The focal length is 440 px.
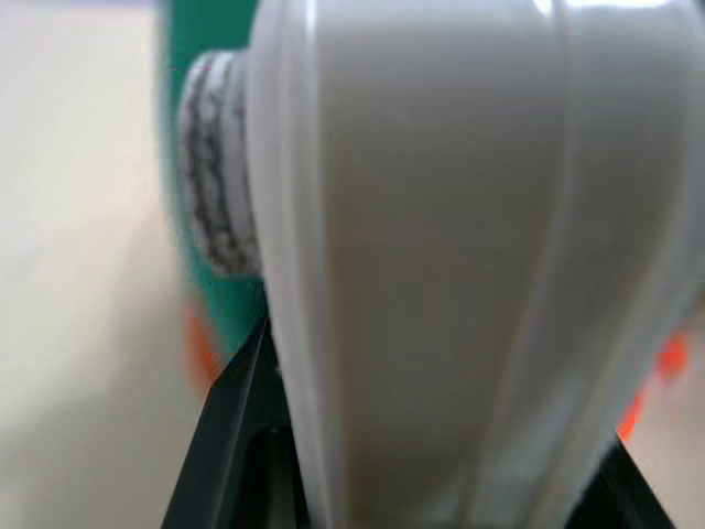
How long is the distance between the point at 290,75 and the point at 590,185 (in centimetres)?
5.7

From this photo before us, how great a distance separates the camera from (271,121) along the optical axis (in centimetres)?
7.6

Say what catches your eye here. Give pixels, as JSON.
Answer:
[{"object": "white box", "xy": [442, 265]}]

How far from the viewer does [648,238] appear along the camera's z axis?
0.254ft

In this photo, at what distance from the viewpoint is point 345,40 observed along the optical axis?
0.264 feet

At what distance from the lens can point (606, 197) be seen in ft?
0.249

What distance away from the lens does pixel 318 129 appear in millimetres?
76

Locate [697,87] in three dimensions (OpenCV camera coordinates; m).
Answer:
(0.062, -0.032, 0.077)

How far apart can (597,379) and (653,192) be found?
0.035m

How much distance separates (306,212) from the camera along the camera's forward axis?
0.076 m

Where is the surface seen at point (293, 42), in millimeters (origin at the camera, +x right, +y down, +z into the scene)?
(-11, -42, 81)

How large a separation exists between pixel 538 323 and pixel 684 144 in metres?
0.042

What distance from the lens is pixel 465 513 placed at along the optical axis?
0.066 metres

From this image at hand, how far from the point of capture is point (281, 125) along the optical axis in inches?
3.00
